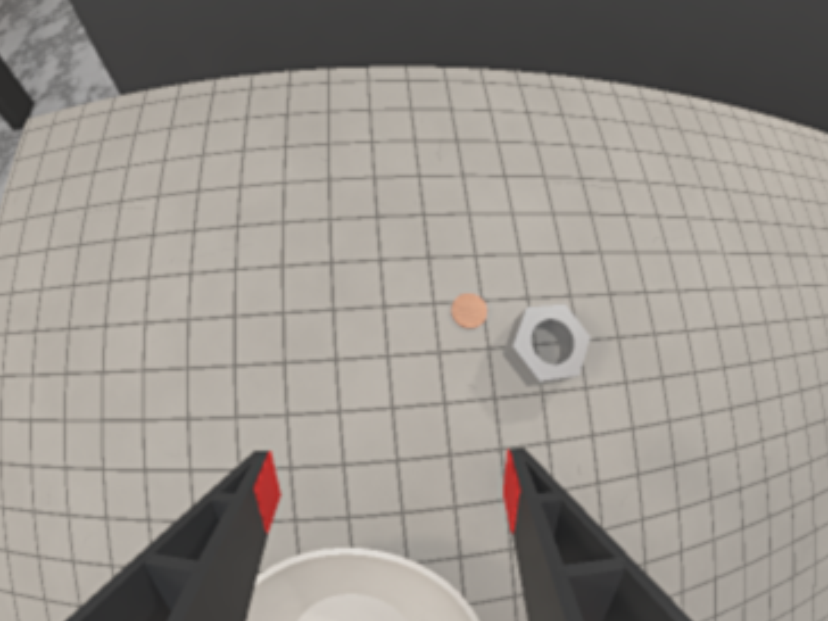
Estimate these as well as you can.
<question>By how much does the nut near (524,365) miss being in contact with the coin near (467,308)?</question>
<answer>1.6 cm</answer>
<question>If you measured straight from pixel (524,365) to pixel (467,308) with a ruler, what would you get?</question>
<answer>4.5 cm</answer>
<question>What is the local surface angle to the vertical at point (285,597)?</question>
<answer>46°</answer>
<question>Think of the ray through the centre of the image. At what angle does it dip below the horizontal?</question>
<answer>72°</answer>
